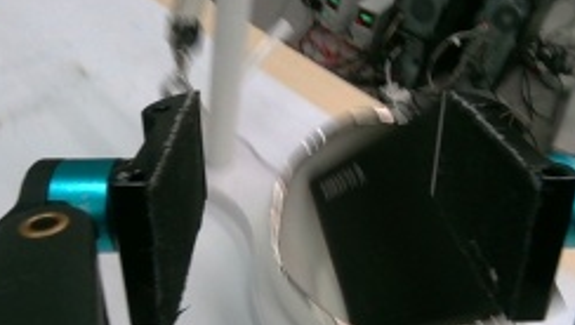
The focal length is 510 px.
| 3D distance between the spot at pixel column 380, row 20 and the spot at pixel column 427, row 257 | 1.5 metres |
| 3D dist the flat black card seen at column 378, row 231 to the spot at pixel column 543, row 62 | 1.8 metres |
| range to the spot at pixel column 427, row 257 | 0.2 metres |
